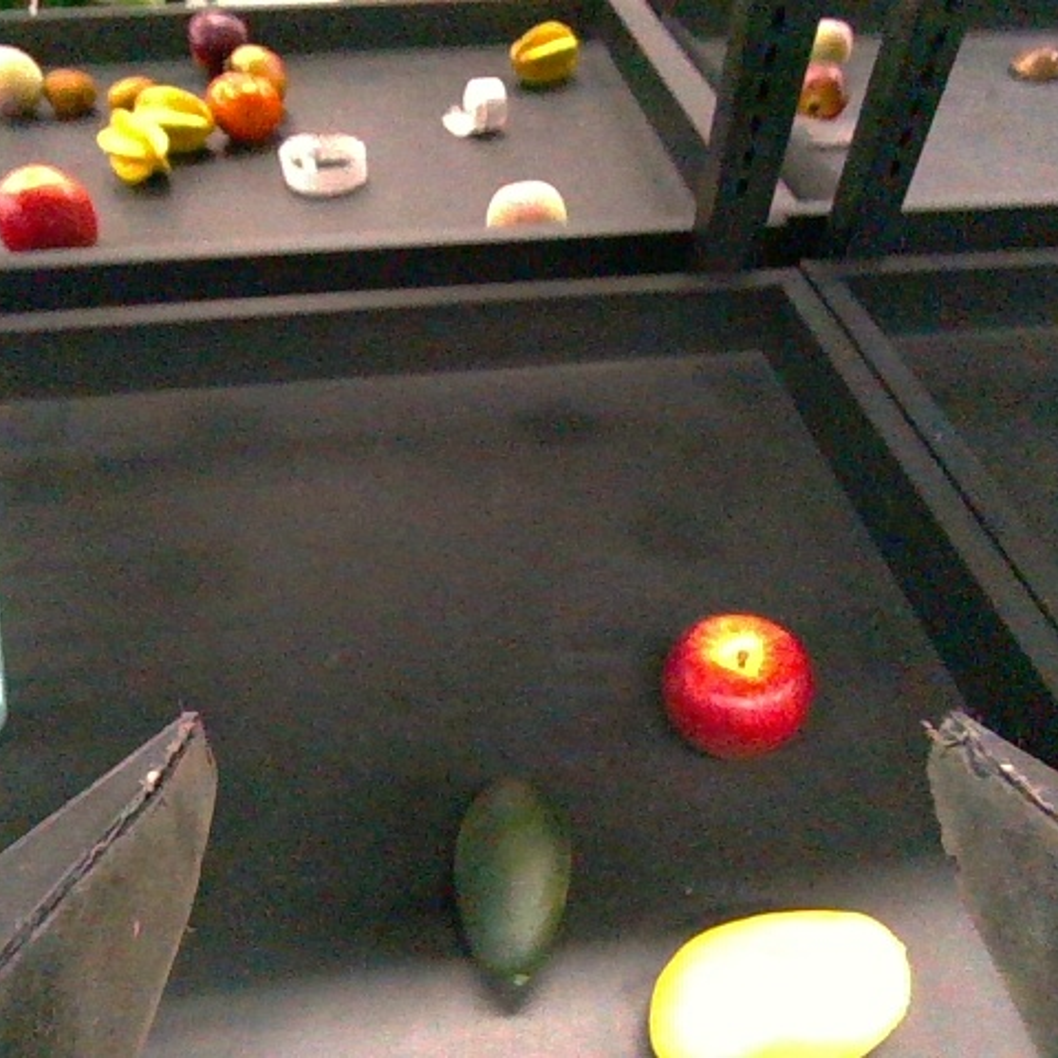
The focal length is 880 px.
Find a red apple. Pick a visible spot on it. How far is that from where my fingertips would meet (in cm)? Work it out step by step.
Where the fingertips would meet: pixel (550, 736), depth ~ 10.0 cm
Red apple: pixel (739, 686), depth ~ 47.1 cm
Ahead = object depth - fingertip depth = 47.1 - 10.0 = 37.1 cm
Right of the fingertips ~ 13.1 cm
Down from the fingertips ~ 5.7 cm
Distance = sqrt(ahead**2 + right**2 + down**2) = sqrt(37.1**2 + 13.1**2 + 5.7**2) = 39.8 cm
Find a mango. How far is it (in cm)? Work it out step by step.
Location: (783, 984)
Edge pixels: (655, 983), (911, 983)
Size in pixels = 911 - 655 = 256 px
Real size ~ 11.3 cm
Depth = focal length * real size / size in pixels = 880 * 11.3 / 256 = 38.8 cm
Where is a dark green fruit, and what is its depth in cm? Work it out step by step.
Location: (514, 880)
Edge pixels: (492, 982), (526, 780)
Size in pixels = sqrt((526 - 492)**2 + (982 - 780)**2) = 205 px
Real size ~ 9.5 cm
Depth = focal length * real size / size in pixels = 880 * 9.5 / 205 = 40.8 cm
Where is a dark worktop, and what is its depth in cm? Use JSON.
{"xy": [395, 554], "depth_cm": 61.3}
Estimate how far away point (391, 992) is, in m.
0.41
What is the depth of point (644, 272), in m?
0.80
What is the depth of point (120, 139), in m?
0.98
